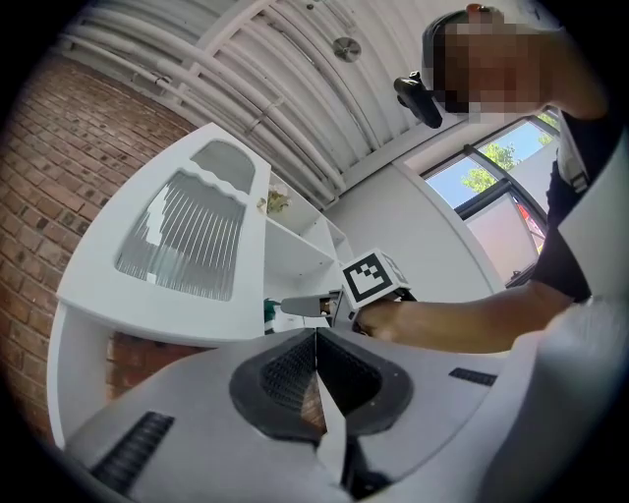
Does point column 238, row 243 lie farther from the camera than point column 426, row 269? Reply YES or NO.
NO
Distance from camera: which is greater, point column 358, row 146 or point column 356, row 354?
point column 358, row 146
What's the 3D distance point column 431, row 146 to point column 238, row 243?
2.090 m
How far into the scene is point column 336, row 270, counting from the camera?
0.675 m
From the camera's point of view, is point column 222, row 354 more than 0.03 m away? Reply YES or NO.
YES
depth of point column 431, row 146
1.207 m
